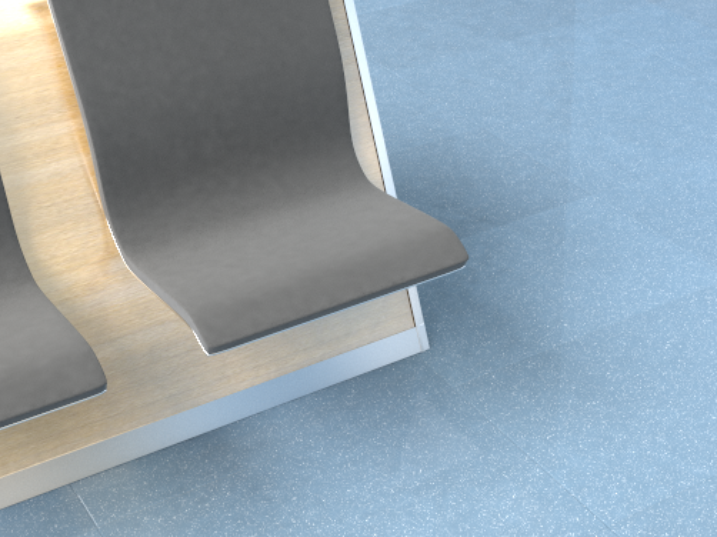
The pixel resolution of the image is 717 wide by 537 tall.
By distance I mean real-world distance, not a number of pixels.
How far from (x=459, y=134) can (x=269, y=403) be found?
1295 mm

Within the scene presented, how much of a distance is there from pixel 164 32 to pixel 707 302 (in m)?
1.28

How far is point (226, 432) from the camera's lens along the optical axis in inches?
95.0

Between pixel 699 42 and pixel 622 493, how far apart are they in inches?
87.2

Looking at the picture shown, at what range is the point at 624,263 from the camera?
287 centimetres

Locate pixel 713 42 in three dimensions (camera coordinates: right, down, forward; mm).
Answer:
(1120, -712, 4009)

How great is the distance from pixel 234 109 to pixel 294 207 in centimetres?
21

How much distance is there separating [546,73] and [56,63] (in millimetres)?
1962

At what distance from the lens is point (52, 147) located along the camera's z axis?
7.35 ft

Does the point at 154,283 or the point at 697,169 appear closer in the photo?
the point at 154,283

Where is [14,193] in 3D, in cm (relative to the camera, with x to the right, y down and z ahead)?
(-59, -13, 222)

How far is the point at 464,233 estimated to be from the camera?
3031 millimetres

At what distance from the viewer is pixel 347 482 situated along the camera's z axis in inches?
89.2

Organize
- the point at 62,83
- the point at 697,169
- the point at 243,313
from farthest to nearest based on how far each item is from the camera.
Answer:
the point at 697,169 → the point at 62,83 → the point at 243,313

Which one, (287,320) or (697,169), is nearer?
(287,320)

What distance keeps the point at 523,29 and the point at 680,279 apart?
1.60 meters

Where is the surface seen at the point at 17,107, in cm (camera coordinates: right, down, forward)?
(-58, -27, 221)

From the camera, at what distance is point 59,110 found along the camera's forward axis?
2242mm

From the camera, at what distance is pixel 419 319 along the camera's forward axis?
260cm

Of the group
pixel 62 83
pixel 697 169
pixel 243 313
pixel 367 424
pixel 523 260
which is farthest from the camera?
pixel 697 169

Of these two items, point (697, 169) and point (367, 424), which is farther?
point (697, 169)

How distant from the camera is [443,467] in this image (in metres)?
2.28

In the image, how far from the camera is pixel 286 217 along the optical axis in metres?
2.33
